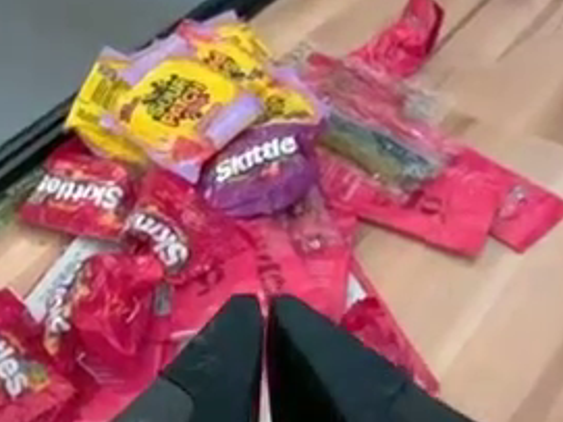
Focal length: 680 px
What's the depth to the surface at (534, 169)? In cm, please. 40.8 cm
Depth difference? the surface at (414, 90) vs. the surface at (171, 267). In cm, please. 12.7 cm
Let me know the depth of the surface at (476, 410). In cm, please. 30.9 cm
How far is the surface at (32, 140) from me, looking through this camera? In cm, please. 43.0 cm
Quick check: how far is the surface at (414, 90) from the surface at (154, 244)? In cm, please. 21.9 cm
